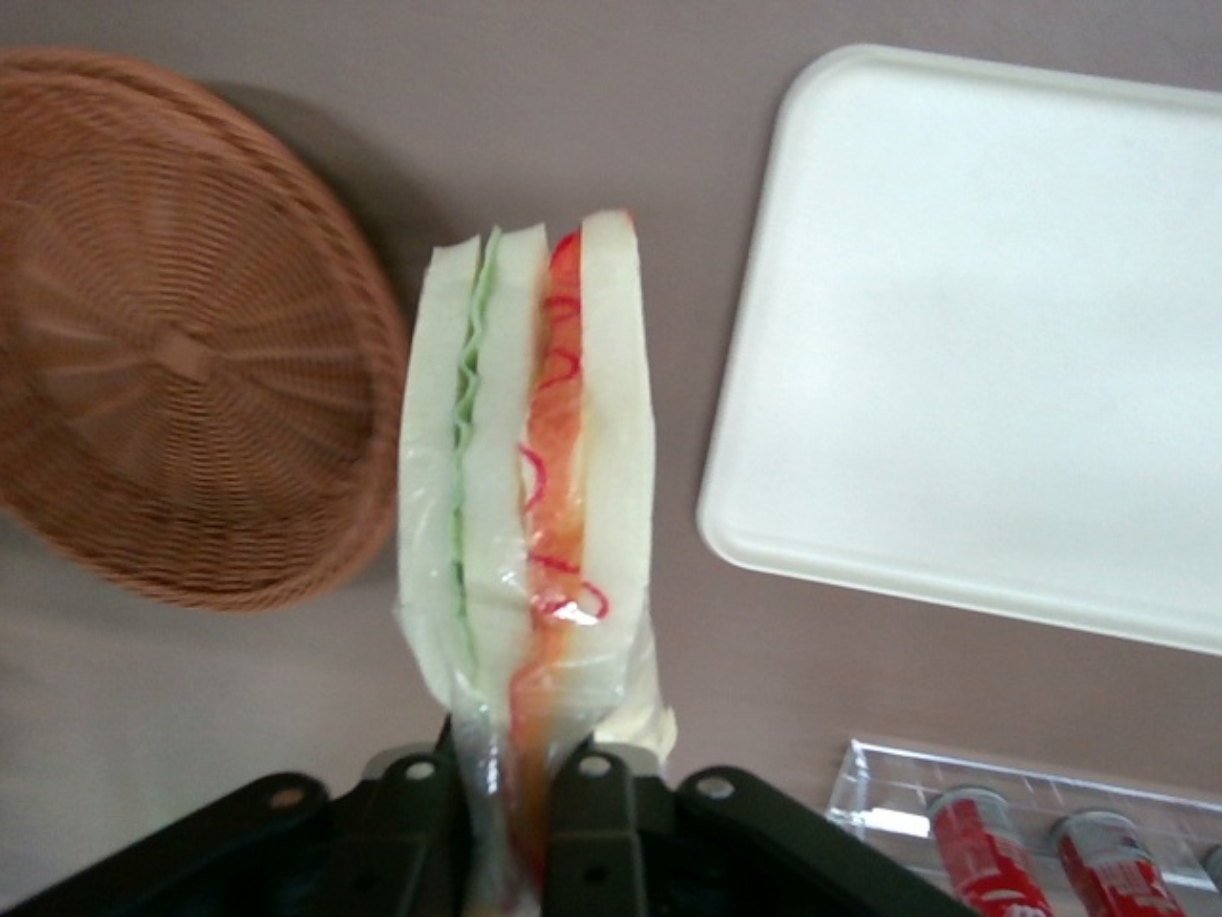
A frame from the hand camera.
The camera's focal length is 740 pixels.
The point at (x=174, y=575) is 48 mm above the table.
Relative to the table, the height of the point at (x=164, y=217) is 18 mm.
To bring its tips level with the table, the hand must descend 259 mm.
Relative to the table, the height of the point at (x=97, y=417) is 16 mm.
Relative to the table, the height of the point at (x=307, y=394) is 18 mm.
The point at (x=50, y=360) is 16 mm above the table.
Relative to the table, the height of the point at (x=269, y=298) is 19 mm.
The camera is 381 mm above the table.
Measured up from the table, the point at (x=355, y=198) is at 0 mm.
